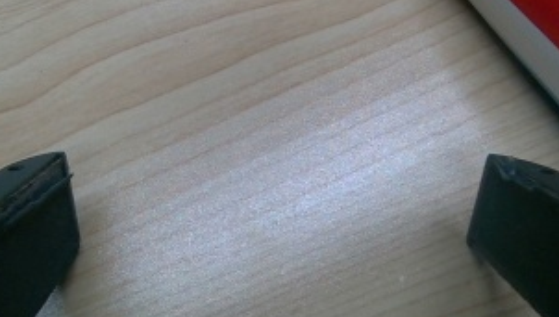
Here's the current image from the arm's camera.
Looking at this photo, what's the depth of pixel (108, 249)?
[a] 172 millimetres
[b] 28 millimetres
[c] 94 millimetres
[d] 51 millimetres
c
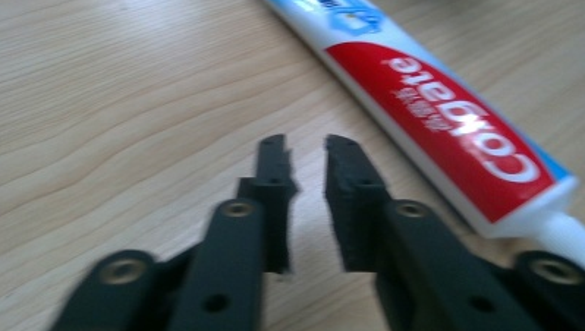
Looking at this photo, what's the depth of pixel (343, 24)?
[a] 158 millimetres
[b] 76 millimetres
a
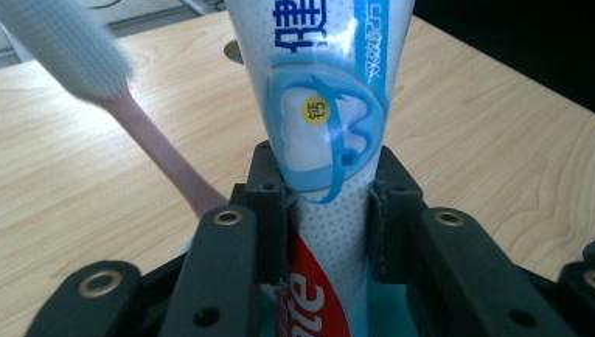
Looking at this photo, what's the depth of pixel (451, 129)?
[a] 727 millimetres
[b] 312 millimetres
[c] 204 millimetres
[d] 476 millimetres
b
